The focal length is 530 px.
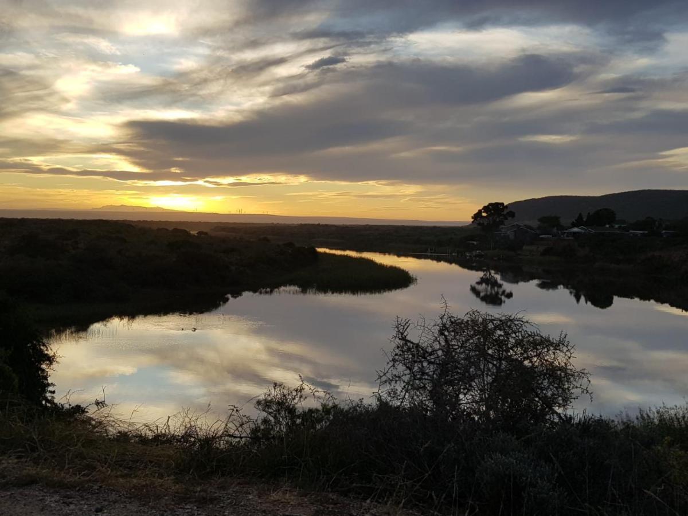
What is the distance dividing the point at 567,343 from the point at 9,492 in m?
6.56

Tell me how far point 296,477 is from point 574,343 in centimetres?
2017

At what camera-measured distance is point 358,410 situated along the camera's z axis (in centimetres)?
731

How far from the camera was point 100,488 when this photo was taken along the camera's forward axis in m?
4.62

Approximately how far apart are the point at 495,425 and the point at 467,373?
80 centimetres

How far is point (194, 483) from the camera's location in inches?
191

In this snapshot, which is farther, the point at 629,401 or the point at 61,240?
the point at 61,240

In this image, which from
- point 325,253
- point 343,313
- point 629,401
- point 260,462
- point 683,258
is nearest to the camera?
point 260,462

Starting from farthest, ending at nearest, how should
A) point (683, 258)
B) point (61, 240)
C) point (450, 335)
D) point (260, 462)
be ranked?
1. point (683, 258)
2. point (61, 240)
3. point (450, 335)
4. point (260, 462)

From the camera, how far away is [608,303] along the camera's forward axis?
35.3 meters

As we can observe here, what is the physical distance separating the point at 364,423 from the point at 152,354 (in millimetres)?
13560

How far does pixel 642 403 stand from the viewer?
14070 millimetres

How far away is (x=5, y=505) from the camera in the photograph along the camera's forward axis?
13.7ft

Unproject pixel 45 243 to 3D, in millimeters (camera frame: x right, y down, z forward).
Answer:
(-20487, -964, 36438)

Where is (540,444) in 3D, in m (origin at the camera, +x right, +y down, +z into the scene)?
(1.96, 1.86, 5.28)

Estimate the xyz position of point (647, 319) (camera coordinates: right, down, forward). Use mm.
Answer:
(16761, 3409, 29359)

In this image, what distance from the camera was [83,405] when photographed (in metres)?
11.8

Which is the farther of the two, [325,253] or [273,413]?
[325,253]

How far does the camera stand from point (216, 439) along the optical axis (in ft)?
19.2

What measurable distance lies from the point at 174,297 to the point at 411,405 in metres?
26.6

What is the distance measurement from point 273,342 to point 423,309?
37.0 ft

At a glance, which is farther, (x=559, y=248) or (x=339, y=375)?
(x=559, y=248)

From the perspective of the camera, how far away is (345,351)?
19.1 m
